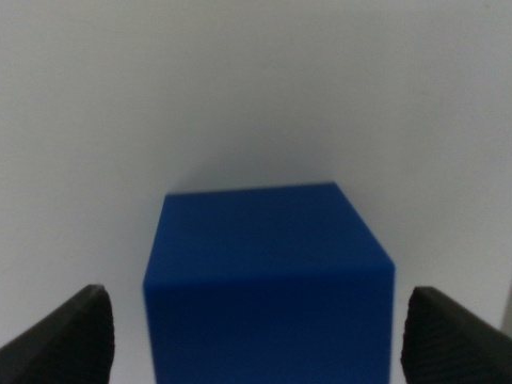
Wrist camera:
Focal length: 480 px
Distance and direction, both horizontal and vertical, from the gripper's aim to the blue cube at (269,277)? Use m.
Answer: You'd go 0.001 meters right and 0.015 meters up.
